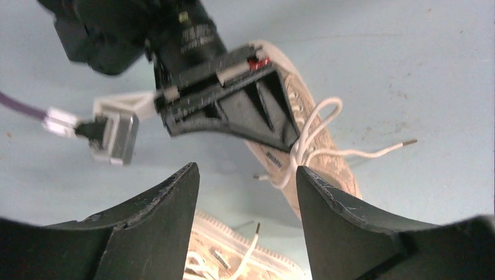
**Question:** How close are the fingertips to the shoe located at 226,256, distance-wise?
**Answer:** From the fingertips, the distance to the shoe located at 226,256 comes to 175 millimetres.

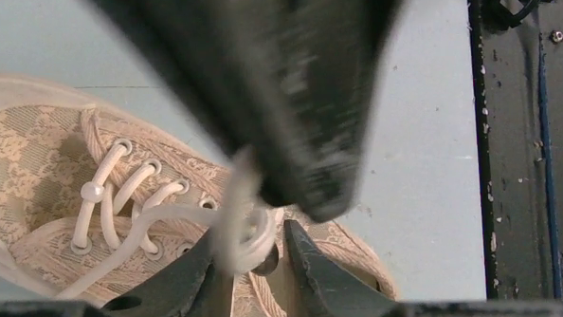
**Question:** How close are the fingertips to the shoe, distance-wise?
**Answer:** From the fingertips, the distance to the shoe comes to 116 millimetres.

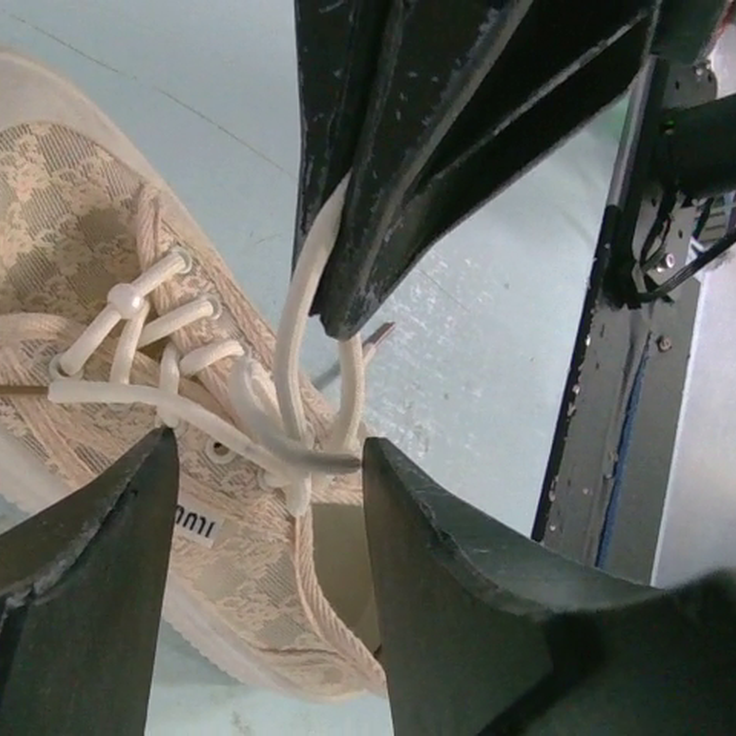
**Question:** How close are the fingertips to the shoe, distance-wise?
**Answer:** From the fingertips, the distance to the shoe comes to 66 millimetres.

